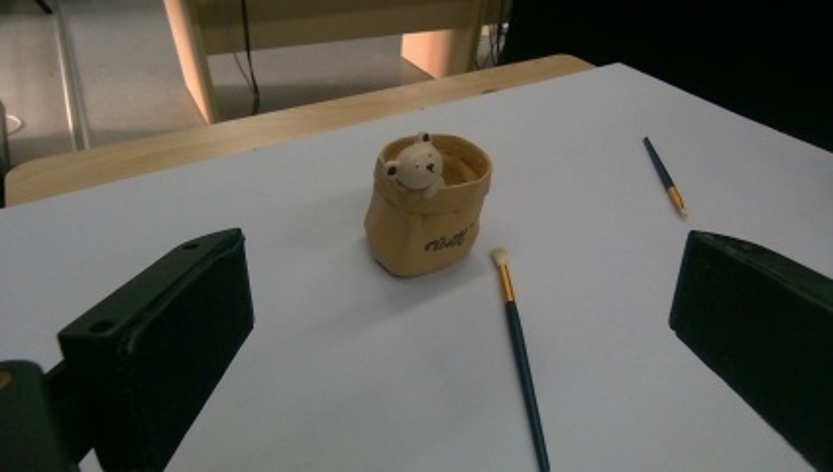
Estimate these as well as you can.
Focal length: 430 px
Input: Does the pot measure less than 5 centimeters from side to side?
Output: Nope
Input: From the camera, how far is the pot? Measure in centimetres.
Output: Close to 26.5 centimeters.
